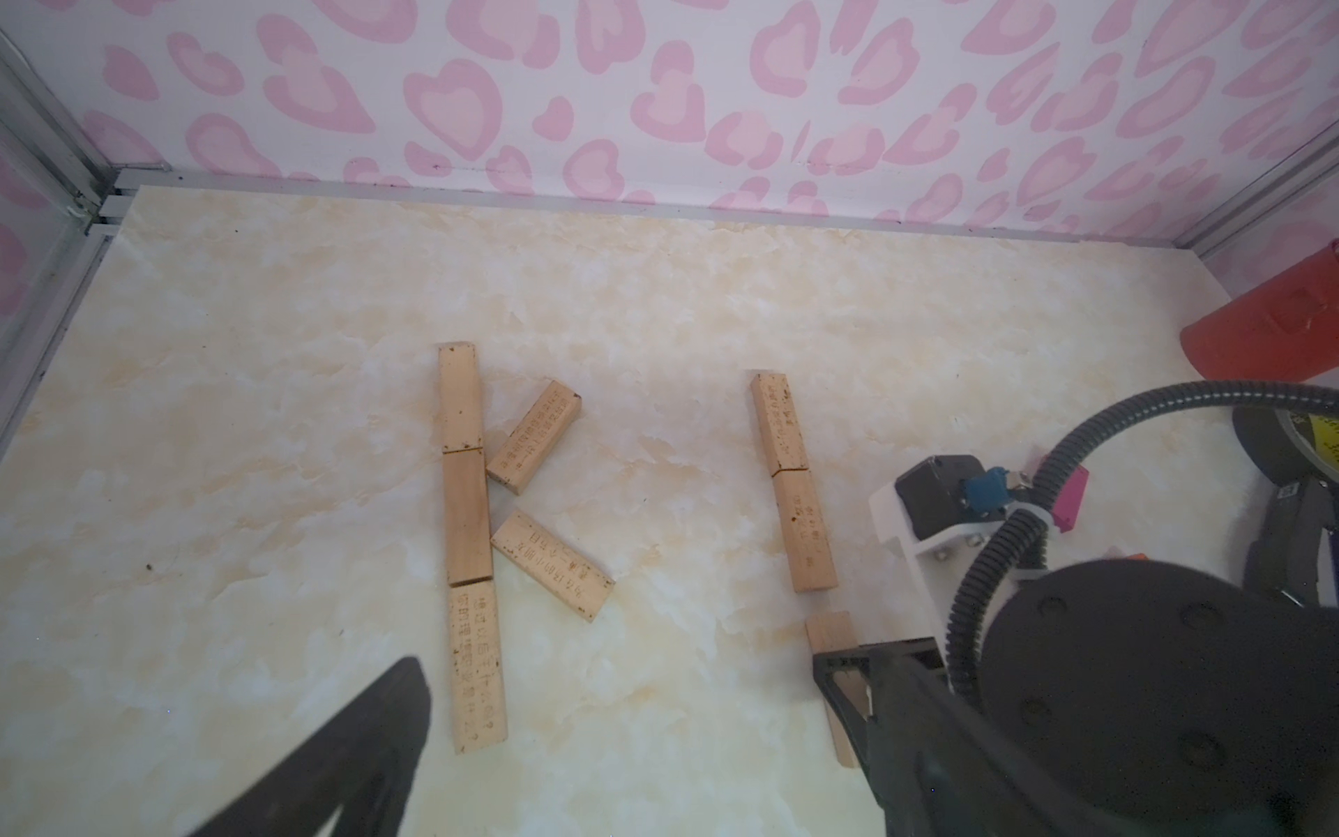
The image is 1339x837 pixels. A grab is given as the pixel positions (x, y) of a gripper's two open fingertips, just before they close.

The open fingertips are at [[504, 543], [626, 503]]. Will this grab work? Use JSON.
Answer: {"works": false, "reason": "finger_hits_object"}

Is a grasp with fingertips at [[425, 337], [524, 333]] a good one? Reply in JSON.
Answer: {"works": false, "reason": "misses"}

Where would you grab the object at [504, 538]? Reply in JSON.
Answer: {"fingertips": [[428, 525], [545, 504]]}

